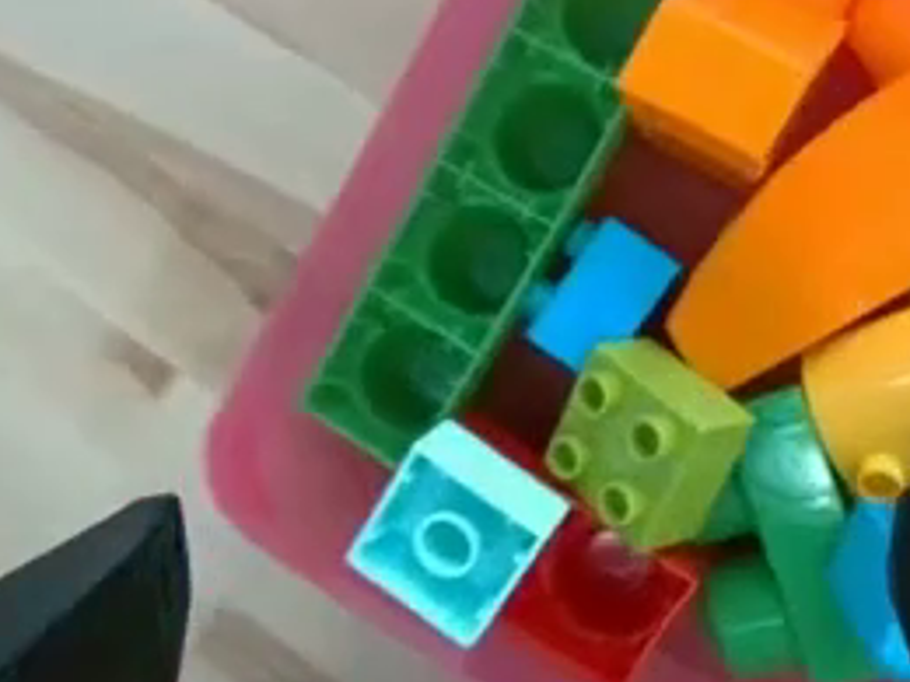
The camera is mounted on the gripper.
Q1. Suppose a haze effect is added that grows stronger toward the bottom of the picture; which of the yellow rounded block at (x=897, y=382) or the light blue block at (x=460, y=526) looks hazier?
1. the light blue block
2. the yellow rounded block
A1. 1

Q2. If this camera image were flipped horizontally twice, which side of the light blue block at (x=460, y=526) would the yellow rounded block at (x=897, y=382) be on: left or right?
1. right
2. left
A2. 1

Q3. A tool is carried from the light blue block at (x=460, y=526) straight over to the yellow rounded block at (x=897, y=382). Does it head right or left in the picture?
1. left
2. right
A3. 2

